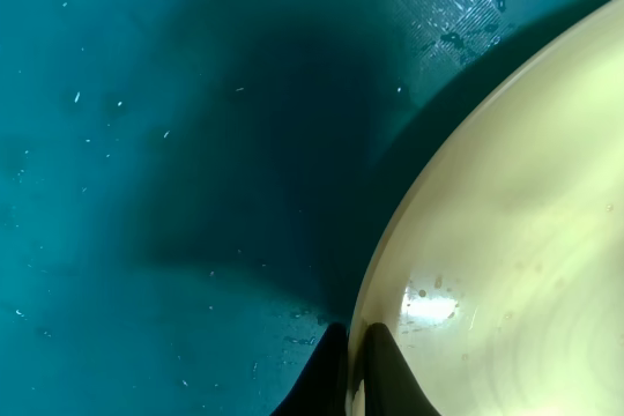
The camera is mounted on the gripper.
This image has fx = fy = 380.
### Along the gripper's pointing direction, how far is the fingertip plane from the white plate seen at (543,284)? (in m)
0.007 meters

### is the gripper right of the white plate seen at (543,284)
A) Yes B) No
B

